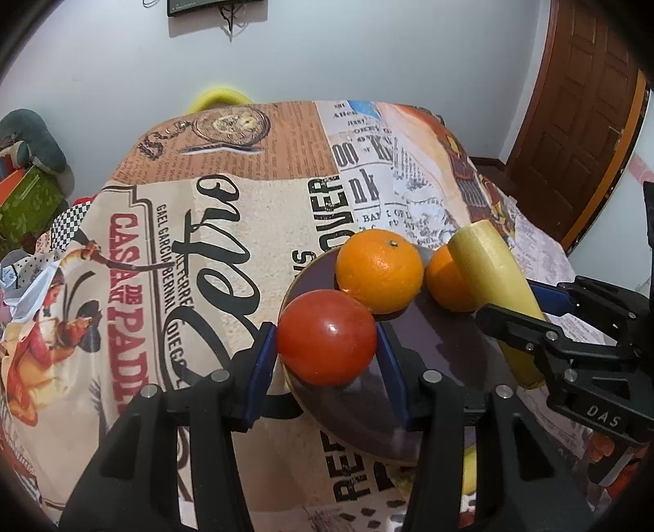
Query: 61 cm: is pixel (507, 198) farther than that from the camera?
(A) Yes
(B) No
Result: (B) No
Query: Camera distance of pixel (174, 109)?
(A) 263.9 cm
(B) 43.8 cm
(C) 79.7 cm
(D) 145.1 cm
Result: (C) 79.7 cm
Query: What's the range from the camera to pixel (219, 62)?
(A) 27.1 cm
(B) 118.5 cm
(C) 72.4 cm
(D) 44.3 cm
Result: (C) 72.4 cm
